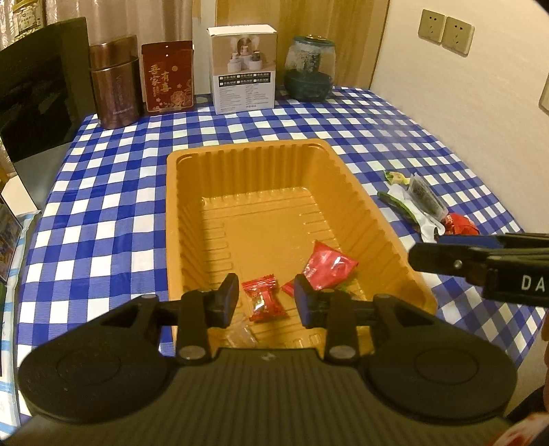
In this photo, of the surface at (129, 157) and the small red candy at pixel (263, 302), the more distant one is the surface at (129, 157).
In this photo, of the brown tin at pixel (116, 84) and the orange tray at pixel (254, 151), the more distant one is the brown tin.
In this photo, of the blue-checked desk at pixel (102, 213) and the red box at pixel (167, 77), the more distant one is the red box.
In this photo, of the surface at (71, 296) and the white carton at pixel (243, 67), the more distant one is the white carton at pixel (243, 67).
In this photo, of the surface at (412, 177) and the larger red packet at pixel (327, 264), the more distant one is the surface at (412, 177).
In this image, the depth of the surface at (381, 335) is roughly 7cm.
